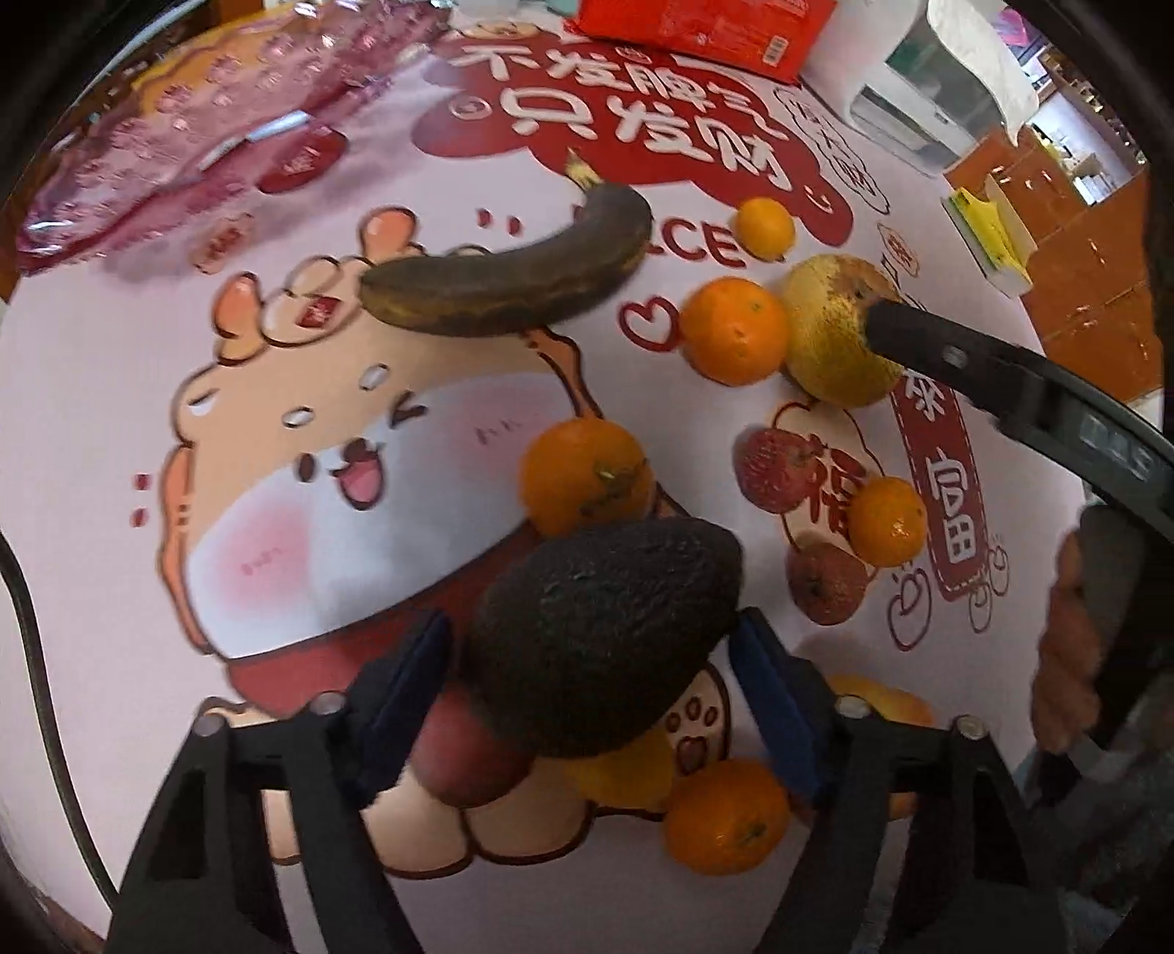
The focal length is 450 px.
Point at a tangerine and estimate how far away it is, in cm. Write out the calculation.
Location: (588, 478)
Opposite edges: (518, 486), (647, 459)
Apparent size = √((647 − 518)² + (486 − 459)²) = 132 px
Real size ≈ 4.0 cm
Distance = focal length × real size / apparent size = 450 × 4.0 / 132 = 13.6 cm
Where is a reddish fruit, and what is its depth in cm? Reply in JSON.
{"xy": [470, 764], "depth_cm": 12.7}
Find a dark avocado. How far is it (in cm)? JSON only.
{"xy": [606, 635], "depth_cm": 8.8}
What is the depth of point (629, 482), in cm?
13.1
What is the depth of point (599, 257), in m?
0.15
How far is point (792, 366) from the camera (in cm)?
17.3
